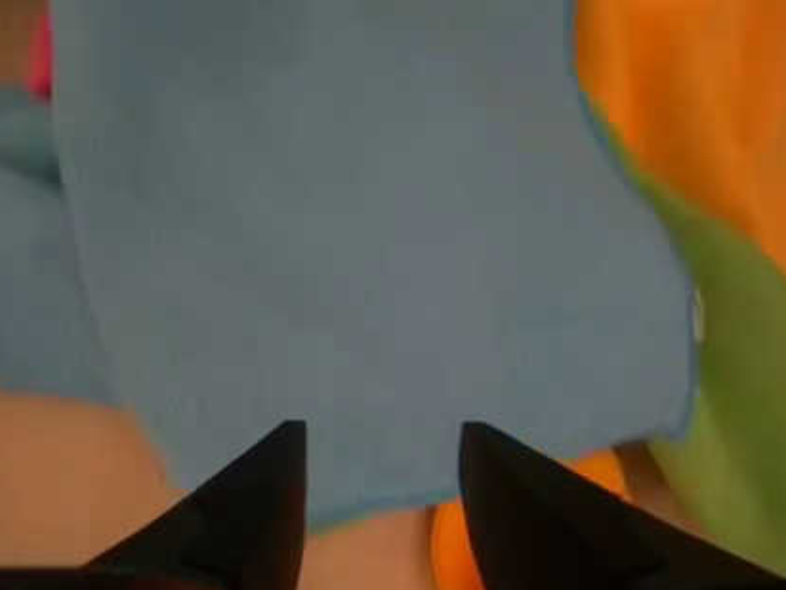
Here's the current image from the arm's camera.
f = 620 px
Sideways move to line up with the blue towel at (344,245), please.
left: 0.9 centimeters
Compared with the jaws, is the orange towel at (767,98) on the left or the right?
right
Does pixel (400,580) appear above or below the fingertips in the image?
below
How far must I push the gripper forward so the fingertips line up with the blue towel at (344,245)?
9.9 centimeters
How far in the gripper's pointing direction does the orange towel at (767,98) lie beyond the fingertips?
21.1 centimeters
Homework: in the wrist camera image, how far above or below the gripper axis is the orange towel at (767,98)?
up: 6.8 centimeters
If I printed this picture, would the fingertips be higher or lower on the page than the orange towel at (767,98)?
lower
